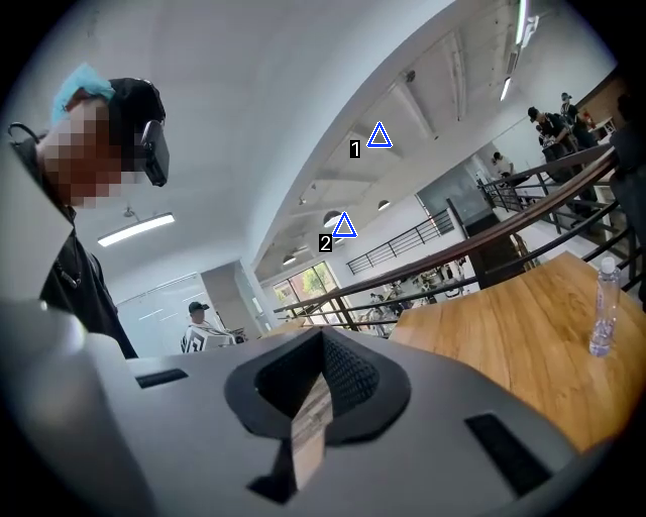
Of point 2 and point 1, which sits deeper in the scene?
Point 2 is the more distant one.

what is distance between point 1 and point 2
approx 4.60 m

